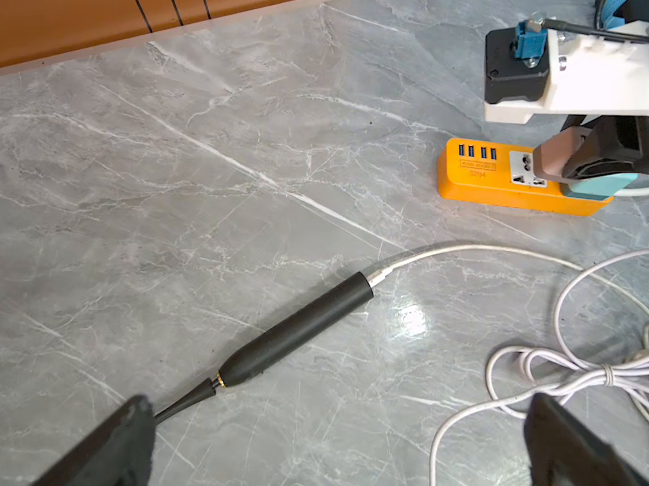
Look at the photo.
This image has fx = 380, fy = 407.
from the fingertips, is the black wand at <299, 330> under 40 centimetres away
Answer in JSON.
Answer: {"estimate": true}
